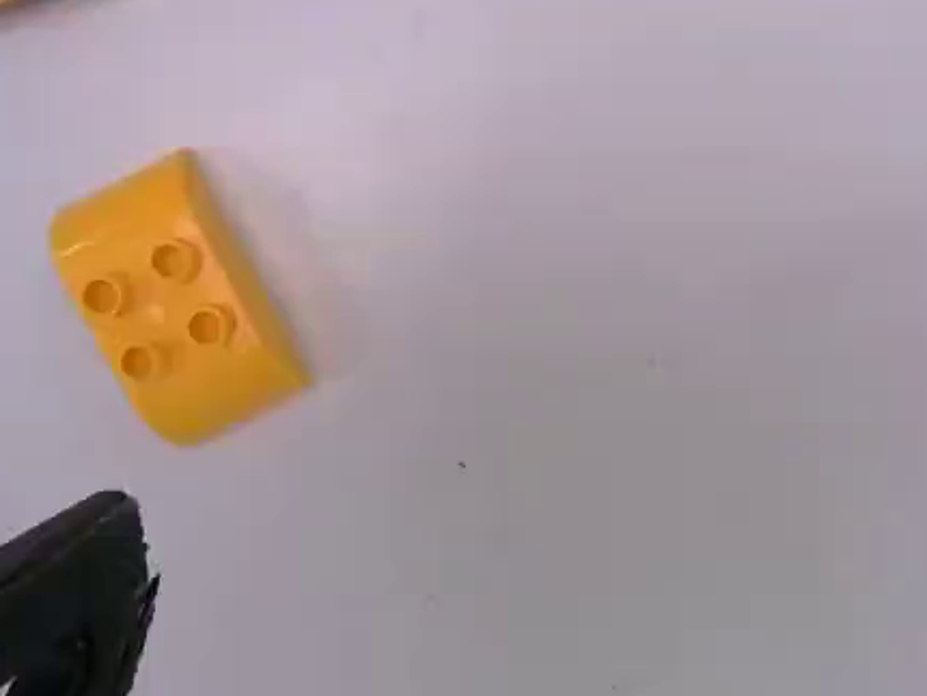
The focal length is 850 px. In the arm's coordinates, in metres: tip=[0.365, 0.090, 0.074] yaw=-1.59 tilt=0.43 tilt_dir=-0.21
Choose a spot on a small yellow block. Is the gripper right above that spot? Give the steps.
Small yellow block: at (162, 281)
Spot straight below the gripper: (512, 354)
Gap right in the picture ≈ -0.073 m
Gap up in the picture ≈ 0.022 m
Picture right, in the arm's axes = (cos(yaw), sin(yaw)) = (cos(-1.59), sin(-1.59)) = (-0.019, -1.000)
Picture up, in the arm's axes = (-sin(yaw), cos(yaw)) = (1.000, -0.019)
Move = gap right * picture right + gap up * picture up = -0.073 * (-0.019, -1.000) + 0.022 * (1.000, -0.019) = (0.023, 0.073) m
New position = tip + move = (0.365, 0.090) + (0.023, 0.073) = (0.388, 0.163) m
Distance to move = sqrt(0.023^2 + 0.073^2) = 0.077 m
Lined up (within 0.02 m)? 0.077 >= 0.02, so no
